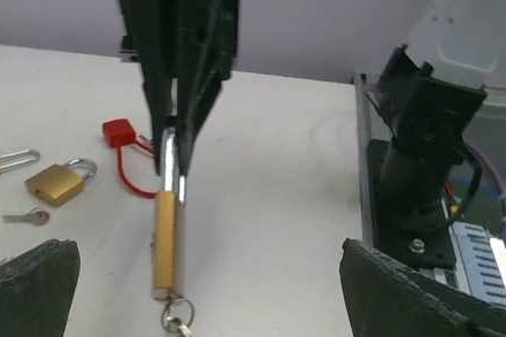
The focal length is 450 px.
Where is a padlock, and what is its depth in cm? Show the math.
Position in the image: (56, 185)
Endpoints: (36, 196), (95, 163)
Apparent size = sqrt((95 - 36)**2 + (196 - 163)**2) = 68 px
Physical size ~ 7.5 cm
Distance = focal length * physical size / apparent size = 450 * 7.5 / 68 = 49.6 cm
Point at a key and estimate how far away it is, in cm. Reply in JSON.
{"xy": [38, 217], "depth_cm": 43.7}
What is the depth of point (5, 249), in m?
0.409
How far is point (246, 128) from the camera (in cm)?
57.6
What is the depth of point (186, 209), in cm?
45.5
